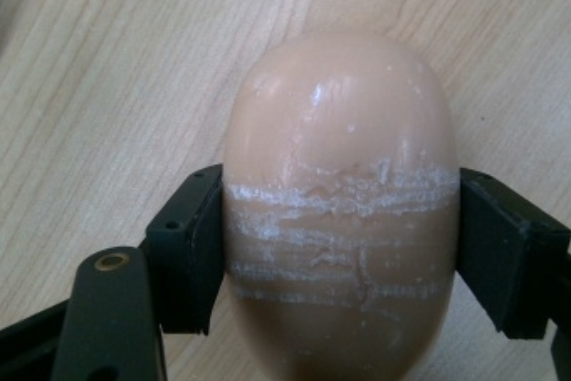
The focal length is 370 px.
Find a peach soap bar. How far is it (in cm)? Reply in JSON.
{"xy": [341, 167], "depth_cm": 6.9}
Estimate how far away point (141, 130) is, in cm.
10.5
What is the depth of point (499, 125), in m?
0.102
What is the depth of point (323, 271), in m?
0.072
